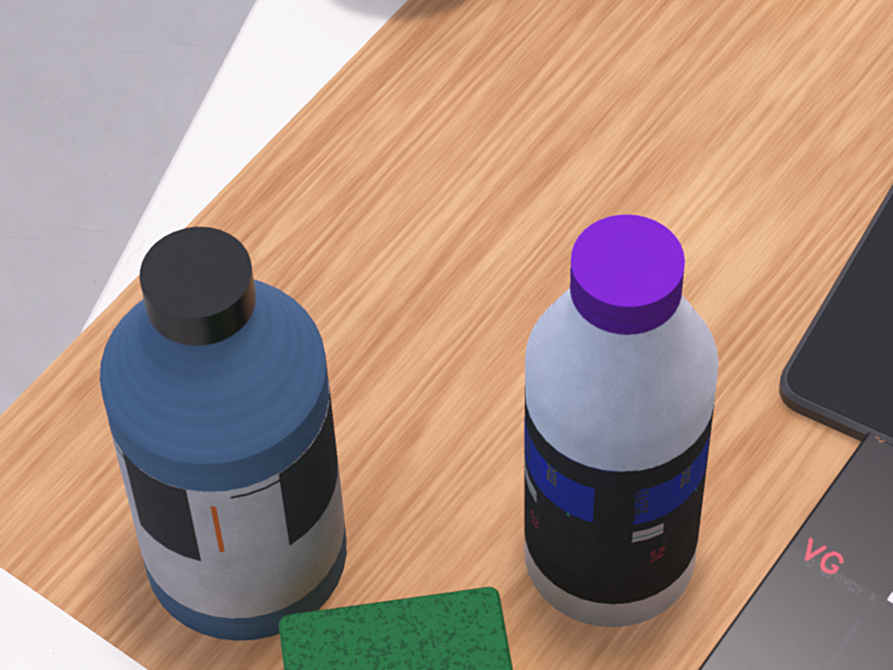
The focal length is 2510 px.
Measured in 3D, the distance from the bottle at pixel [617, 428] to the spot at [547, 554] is 84 mm.
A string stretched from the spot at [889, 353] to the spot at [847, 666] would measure 267 mm.
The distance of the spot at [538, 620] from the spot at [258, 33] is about 259 mm.
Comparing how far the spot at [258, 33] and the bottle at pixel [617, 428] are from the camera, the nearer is the bottle at pixel [617, 428].
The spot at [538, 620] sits 776 mm from the camera.
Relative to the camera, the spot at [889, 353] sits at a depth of 818 mm.
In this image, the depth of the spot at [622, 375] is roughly 673 mm.
